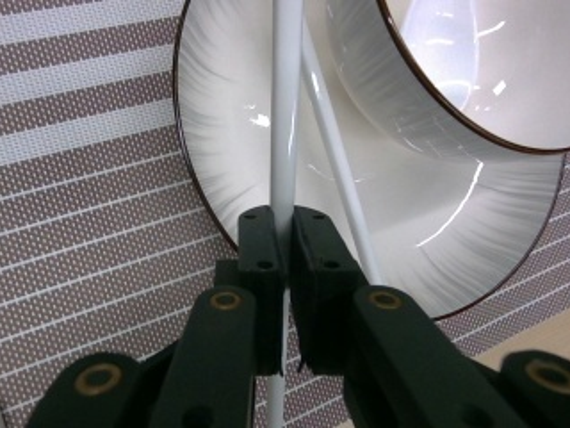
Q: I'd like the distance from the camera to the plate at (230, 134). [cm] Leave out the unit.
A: 16.0
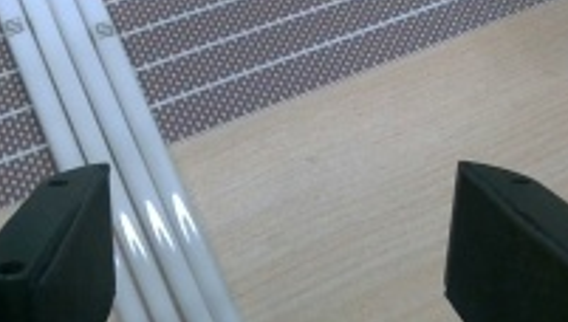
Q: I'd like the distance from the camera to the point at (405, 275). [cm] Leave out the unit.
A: 16.3
